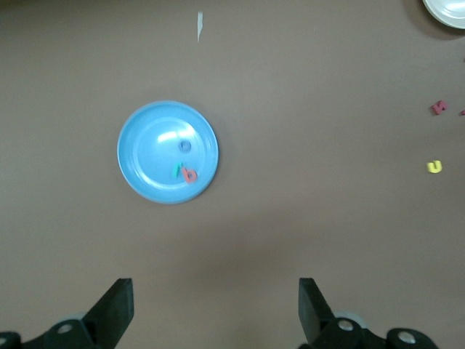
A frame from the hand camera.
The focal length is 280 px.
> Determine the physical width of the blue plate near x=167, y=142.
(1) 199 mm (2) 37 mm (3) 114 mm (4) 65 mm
1
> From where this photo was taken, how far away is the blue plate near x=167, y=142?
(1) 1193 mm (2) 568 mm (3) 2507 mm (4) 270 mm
2
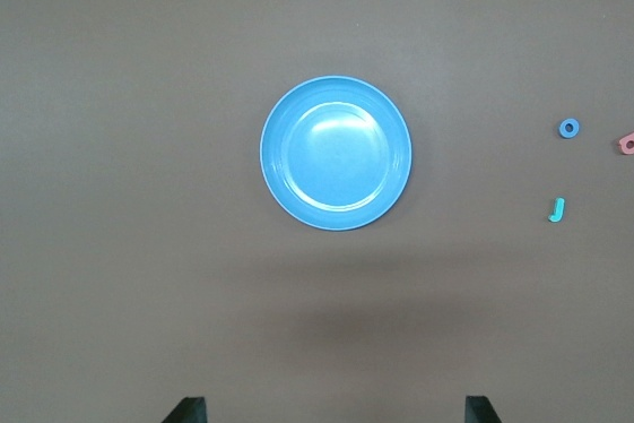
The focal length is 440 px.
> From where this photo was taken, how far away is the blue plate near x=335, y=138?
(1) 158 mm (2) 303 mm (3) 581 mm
3
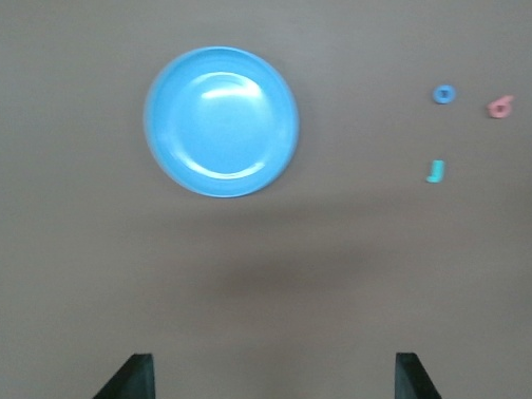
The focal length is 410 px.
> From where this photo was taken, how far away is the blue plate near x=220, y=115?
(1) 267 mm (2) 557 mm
2
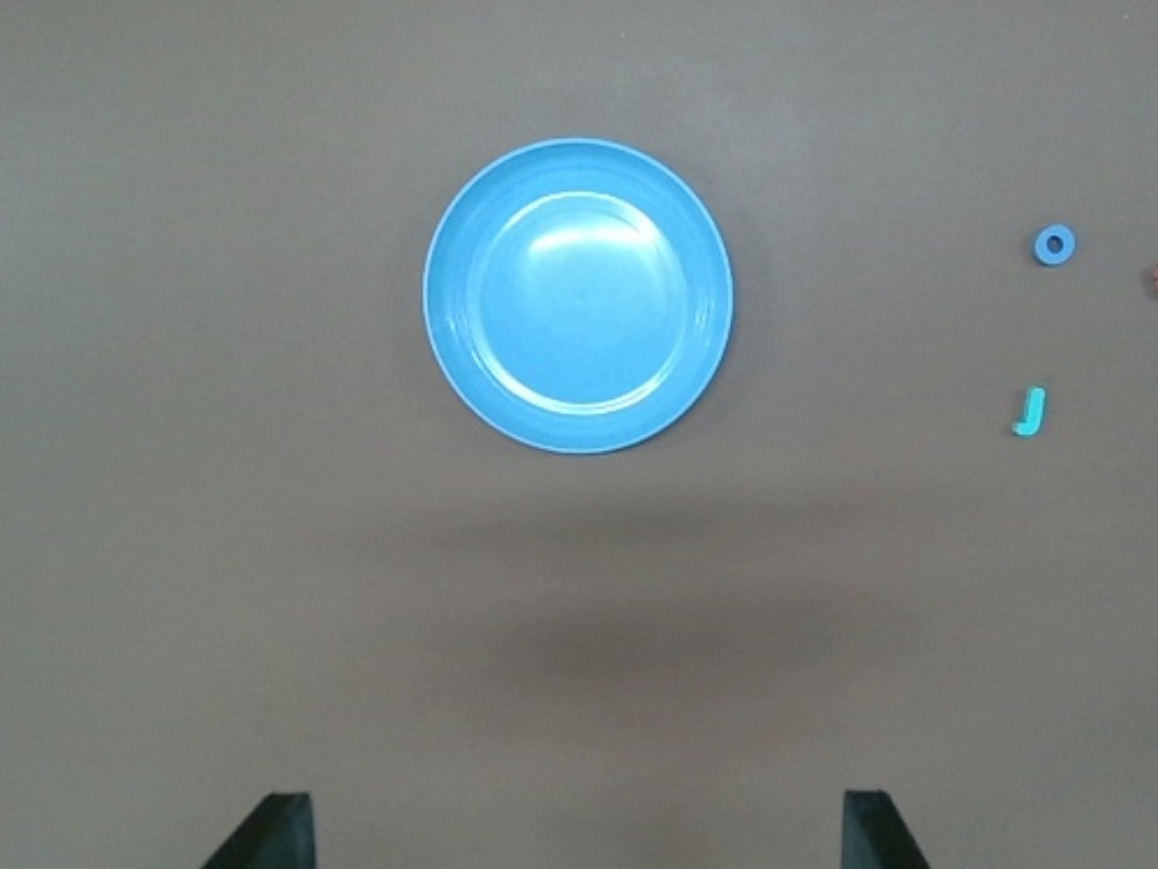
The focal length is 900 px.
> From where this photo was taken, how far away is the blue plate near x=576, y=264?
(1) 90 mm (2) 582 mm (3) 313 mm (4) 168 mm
2
